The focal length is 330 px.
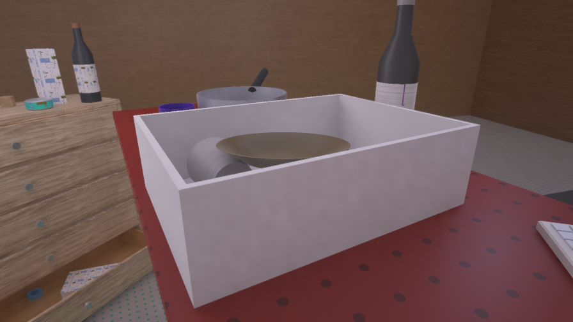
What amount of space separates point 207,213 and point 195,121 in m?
0.300

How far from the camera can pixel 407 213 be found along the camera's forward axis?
421 millimetres

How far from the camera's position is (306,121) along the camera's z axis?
65.4 cm

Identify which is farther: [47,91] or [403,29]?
[47,91]

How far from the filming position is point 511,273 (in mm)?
343

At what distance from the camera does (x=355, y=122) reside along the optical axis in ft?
2.132

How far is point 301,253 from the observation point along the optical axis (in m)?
0.347

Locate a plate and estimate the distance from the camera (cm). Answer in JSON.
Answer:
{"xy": [280, 147], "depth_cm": 48.8}

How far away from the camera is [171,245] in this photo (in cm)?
37.1

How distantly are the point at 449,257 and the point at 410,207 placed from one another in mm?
76

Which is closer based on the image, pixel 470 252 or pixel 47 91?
pixel 470 252

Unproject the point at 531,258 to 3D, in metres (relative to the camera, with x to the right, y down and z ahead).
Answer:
(0.274, 0.109, 0.366)

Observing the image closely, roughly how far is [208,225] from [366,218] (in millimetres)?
191

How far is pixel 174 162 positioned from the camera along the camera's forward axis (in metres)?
0.547

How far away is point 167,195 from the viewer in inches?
12.48

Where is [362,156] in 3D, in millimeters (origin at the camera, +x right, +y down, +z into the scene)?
(80, -4, 348)

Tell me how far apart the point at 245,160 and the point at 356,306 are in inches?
7.70

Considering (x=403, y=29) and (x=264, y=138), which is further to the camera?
(x=403, y=29)
